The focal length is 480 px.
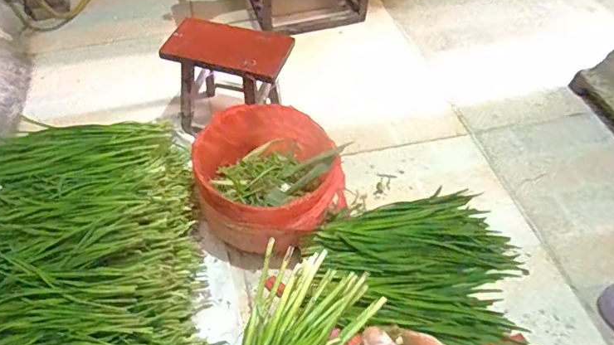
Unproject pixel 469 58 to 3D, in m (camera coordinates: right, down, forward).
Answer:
(0.432, -0.316, 1.429)

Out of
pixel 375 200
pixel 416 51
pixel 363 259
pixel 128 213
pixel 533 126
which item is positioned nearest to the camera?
pixel 128 213

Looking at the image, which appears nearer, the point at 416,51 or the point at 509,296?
the point at 509,296

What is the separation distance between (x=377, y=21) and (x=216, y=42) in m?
0.62

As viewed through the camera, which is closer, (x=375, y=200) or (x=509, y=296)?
(x=509, y=296)

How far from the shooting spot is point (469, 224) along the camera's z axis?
1079 mm

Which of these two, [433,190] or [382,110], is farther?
[382,110]

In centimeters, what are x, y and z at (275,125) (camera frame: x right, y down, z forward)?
(-7.6, -10.5, 107.7)

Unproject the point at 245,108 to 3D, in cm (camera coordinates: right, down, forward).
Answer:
(-13.6, -13.8, 102.3)

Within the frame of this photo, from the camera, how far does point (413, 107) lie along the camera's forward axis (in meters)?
1.30

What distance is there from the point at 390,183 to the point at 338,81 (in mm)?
346

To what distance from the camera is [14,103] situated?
1.27 meters

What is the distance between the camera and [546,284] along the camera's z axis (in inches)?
40.25

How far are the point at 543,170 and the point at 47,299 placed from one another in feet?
3.57

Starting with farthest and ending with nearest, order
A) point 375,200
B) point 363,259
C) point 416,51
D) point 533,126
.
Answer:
point 416,51 > point 533,126 > point 375,200 > point 363,259

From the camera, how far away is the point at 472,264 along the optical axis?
1027 millimetres

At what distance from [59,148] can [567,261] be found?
1.14 metres

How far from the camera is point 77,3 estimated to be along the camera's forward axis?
61.79 inches

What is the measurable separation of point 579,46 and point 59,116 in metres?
1.46

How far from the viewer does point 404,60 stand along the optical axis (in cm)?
141.5

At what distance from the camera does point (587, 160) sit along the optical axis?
122.1cm

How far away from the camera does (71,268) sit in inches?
32.56

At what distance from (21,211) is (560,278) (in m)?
1.10
